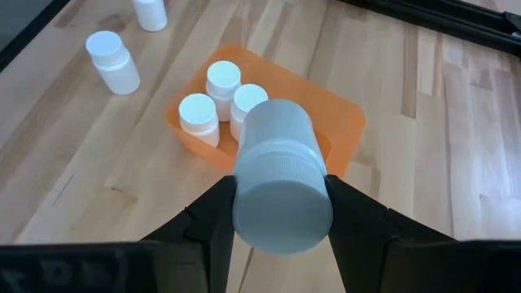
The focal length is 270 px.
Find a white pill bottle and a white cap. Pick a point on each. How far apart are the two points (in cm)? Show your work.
White pill bottle: pixel (282, 207), depth: about 9.0 cm
White cap: pixel (198, 113), depth: about 25.7 cm
Gap across the image: about 8.4 cm
Depth gap = 25.7 - 9.0 = 16.7 cm
Straight-line distance = sqrt(gap across the image^2 + depth gap^2) = sqrt(8.4^2 + 16.7^2) = 18.7 cm
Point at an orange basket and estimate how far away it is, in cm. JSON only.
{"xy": [335, 114], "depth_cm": 31.4}
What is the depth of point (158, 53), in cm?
37.0
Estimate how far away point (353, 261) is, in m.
0.079
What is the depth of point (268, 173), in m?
0.092
